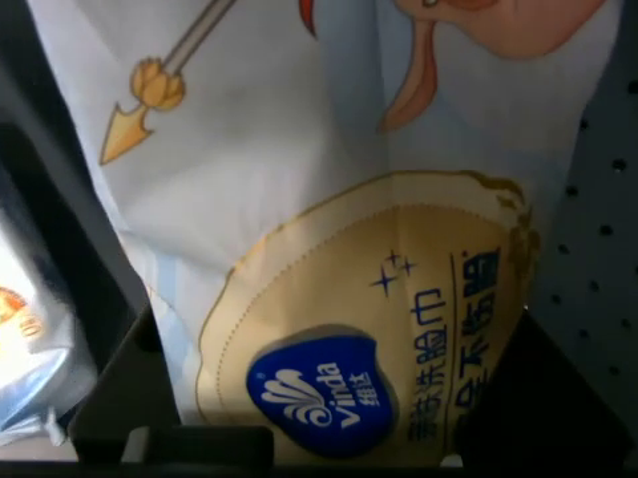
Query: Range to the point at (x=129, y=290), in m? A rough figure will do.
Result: 0.28
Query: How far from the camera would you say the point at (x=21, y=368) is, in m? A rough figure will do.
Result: 0.15
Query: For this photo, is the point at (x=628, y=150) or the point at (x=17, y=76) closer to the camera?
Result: point at (x=628, y=150)
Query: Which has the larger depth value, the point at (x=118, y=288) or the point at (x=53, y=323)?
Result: point at (x=118, y=288)
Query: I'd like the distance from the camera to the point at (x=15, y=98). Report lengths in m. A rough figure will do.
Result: 0.30
